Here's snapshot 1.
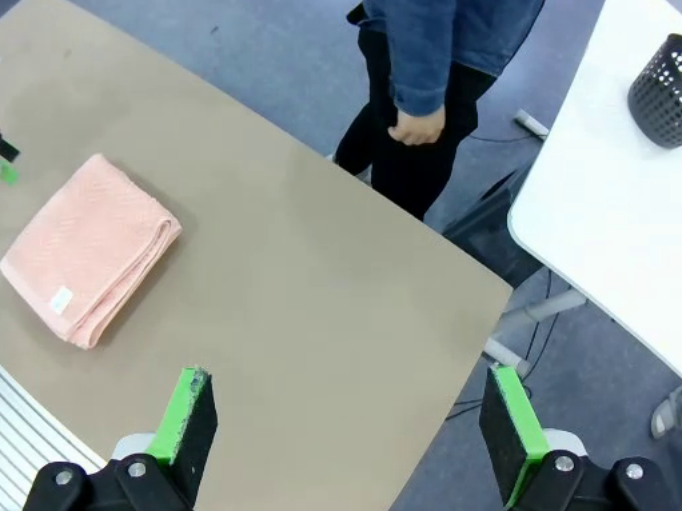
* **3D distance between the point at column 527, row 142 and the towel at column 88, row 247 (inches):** 74.8
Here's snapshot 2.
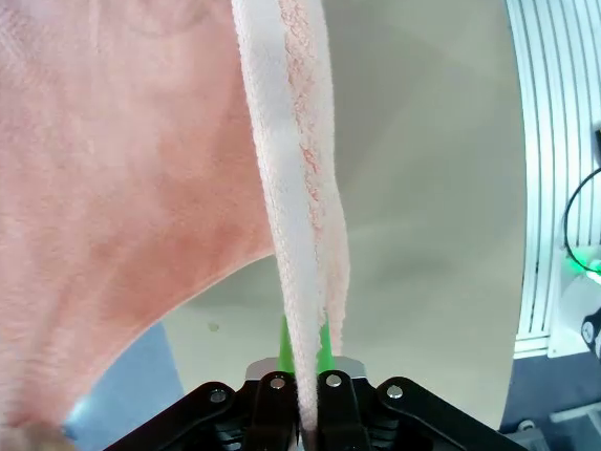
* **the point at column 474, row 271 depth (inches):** 20.1
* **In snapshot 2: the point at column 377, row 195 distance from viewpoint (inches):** 20.2
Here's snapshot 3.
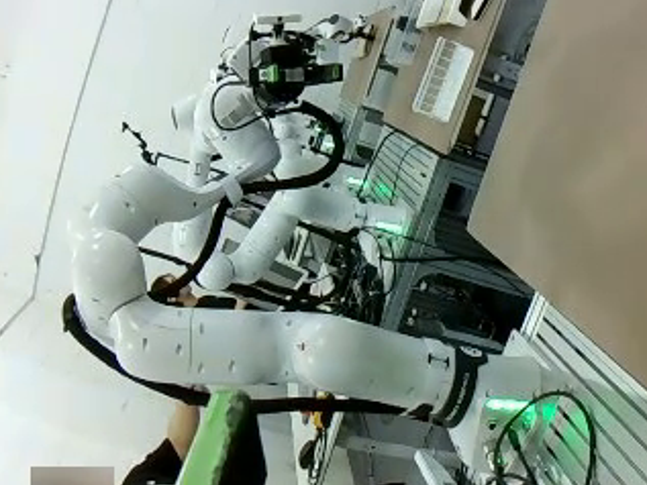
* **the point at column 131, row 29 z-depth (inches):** 140.3
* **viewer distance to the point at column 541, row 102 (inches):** 42.1
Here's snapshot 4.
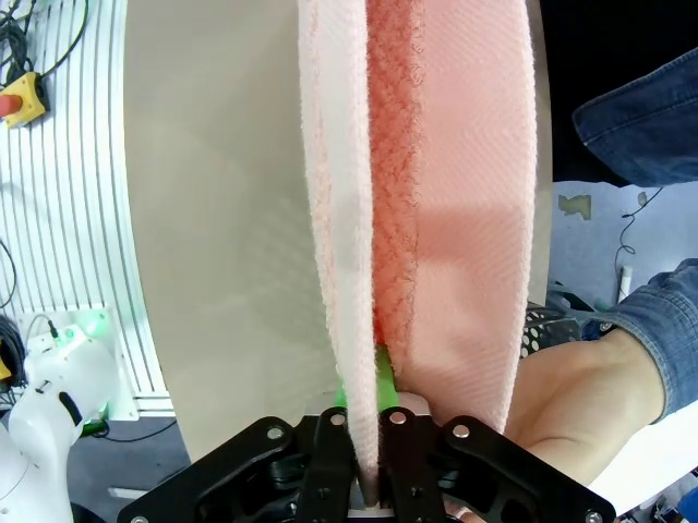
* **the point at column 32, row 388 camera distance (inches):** 17.9
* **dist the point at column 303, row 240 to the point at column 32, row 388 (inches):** 19.7
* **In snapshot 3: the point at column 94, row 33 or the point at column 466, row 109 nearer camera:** point at column 466, row 109
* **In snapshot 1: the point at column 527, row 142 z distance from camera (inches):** 79.4
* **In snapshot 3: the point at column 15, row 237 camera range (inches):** 152.9
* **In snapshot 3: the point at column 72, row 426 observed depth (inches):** 147.3
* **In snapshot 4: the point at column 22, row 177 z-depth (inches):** 21.2
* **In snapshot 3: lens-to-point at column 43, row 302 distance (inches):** 157.4
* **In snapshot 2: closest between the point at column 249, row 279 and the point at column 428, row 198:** point at column 428, row 198
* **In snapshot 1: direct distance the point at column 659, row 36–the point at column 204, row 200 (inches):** 54.9
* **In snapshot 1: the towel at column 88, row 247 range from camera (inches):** 25.1
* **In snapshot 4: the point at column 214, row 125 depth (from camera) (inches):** 17.7
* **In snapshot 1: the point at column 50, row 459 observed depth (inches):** 27.8
